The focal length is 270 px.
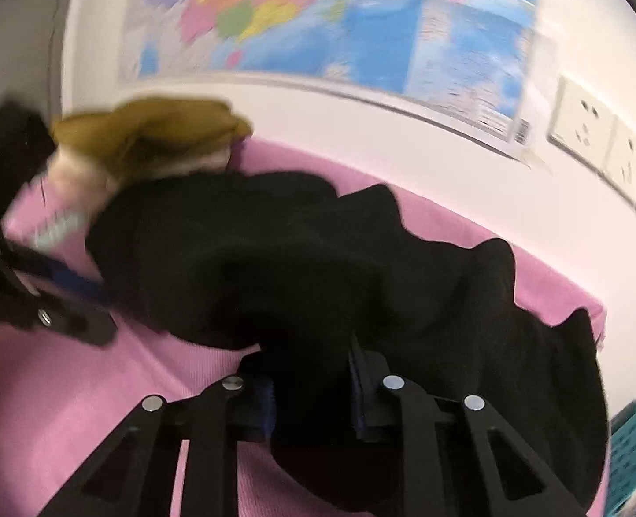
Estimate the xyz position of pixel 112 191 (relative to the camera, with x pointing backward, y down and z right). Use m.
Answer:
(-0.239, -0.079, -0.233)

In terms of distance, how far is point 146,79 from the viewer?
442mm

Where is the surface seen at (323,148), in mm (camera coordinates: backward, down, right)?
(-355, -151, 8)

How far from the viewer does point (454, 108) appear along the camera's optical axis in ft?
0.805

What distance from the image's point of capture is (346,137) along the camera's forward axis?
33.1cm

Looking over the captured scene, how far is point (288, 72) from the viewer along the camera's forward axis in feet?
1.033

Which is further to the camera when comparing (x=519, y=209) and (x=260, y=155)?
(x=260, y=155)

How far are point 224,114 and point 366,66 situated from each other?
195mm

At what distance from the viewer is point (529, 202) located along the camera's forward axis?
0.246 metres

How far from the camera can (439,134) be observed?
271 mm

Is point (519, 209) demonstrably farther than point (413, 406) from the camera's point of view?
Yes

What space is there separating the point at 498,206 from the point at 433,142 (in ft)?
0.359

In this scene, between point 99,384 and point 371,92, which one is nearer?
point 99,384

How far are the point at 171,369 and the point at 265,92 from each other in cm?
37.6

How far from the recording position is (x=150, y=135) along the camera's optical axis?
22.5 cm

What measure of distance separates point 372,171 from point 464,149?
123 mm

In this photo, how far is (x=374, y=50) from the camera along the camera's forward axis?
25.1cm

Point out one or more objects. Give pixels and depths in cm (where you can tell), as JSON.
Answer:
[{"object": "pink bed", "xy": [66, 398]}, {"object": "map", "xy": [331, 37], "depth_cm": 26.2}, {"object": "black garment", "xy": [309, 266]}]
